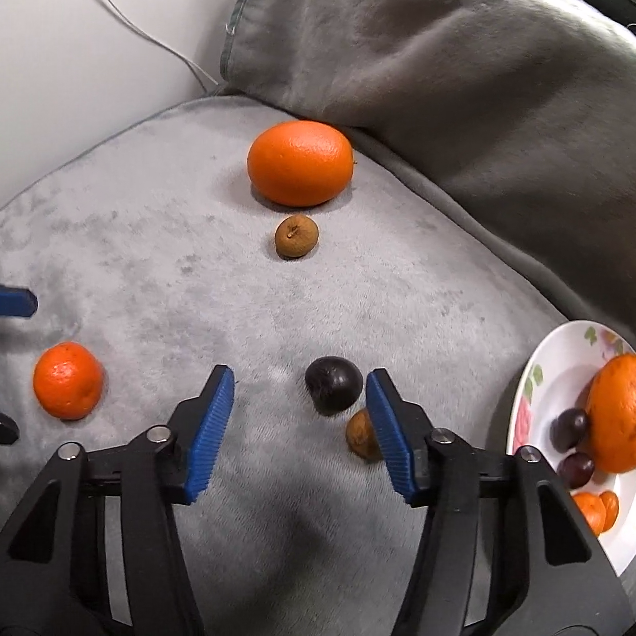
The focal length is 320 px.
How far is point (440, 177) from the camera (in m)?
0.235
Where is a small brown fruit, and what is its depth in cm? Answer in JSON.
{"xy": [296, 235], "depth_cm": 18.5}
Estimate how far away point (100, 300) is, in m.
0.174
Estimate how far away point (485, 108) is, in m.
0.160
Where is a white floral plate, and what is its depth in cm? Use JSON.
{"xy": [557, 376], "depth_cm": 13.2}
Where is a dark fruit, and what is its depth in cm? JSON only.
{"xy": [333, 378], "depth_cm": 13.5}
